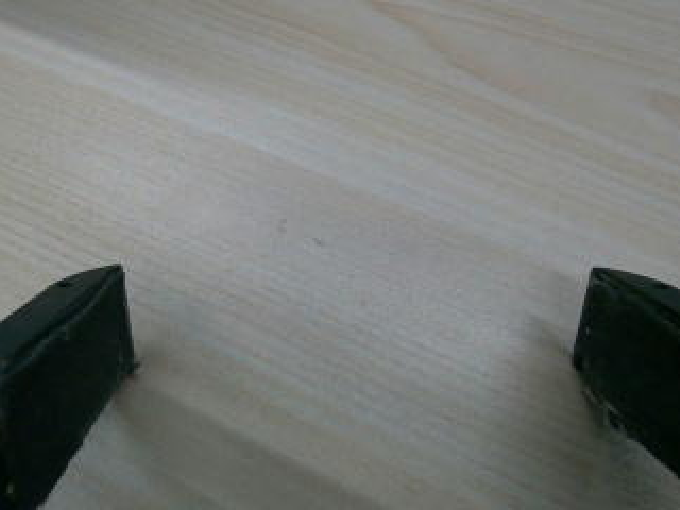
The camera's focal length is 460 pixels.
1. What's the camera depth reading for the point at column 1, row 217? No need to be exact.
4 inches
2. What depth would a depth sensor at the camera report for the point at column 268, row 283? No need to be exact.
4 inches
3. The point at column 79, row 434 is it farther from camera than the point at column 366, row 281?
no
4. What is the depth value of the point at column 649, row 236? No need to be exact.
5 inches
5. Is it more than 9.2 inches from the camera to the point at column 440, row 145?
no
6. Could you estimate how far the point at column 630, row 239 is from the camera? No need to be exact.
5 inches
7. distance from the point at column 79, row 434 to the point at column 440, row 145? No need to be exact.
4 inches
